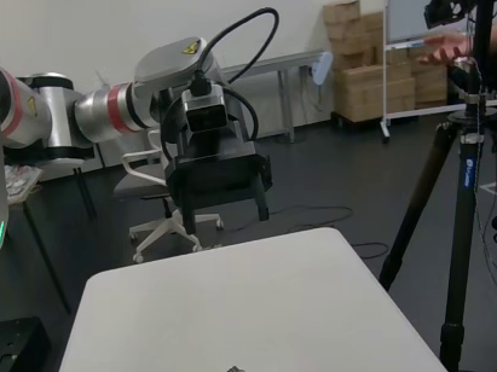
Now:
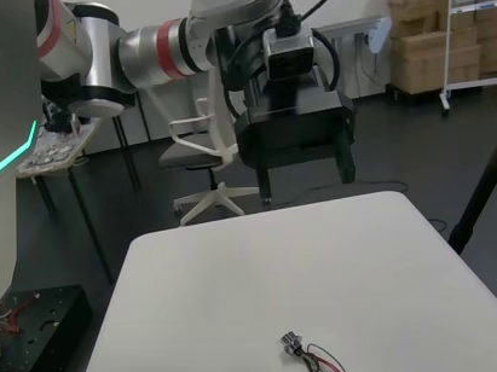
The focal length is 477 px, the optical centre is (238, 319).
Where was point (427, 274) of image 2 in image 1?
[356, 307]
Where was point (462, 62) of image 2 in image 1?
[399, 93]
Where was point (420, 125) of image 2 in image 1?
[363, 151]
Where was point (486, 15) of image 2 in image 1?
[418, 51]
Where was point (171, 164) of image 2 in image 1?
[125, 195]
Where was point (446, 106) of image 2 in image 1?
[386, 134]
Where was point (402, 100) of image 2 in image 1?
[345, 128]
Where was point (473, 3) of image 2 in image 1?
[405, 40]
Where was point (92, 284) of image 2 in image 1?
[49, 314]
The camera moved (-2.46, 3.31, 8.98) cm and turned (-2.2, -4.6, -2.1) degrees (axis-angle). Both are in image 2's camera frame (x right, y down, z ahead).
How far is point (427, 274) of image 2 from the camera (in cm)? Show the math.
Match in image 1: (356, 307)
Lens distortion: small
Without the rotation = (356, 307) rotated by (2.2, 4.6, 2.1) degrees = (398, 293)
Shift in x = 398 − 427 = -29 px
Pixels from centre = 398 − 238 = 160 px
Depth = (focal length × move right − pixels from centre × move ahead) / shift = (477 × (-2.46) − 160 × 8.98) / (-29) = (-1173.42 − 1436.8) / (-29) = -2610.22 / (-29) = 90.0 cm
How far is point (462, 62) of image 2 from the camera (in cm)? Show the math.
Match in image 1: (399, 93)
Lens distortion: small
Without the rotation = (399, 93) rotated by (2.2, 4.6, 2.1) degrees = (456, 69)
Shift in y = 69 − 62 = 7 px, too small to triangulate
Depth by eye ≈ 430.7 cm
